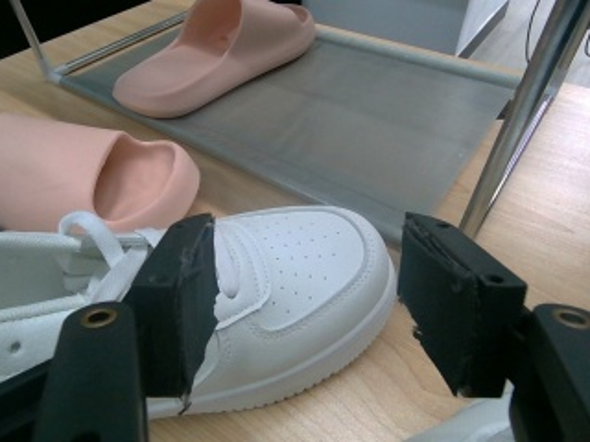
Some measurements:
pixel (456, 162) range from camera (centimetres) = 33.3
camera range to pixel (194, 24) (centimetres) = 43.5
real distance pixel (513, 205) to pixel (275, 58) (centimetres) = 28.2
spatial distance pixel (456, 162) to pixel (244, 161) (centimetres) = 17.5
nearer to lens (pixel (275, 58) / pixel (244, 161)) = pixel (244, 161)
measured distance pixel (41, 216) to pixel (421, 293) (centimetres) = 22.5
distance from camera to pixel (513, 205) (centimetres) = 30.2
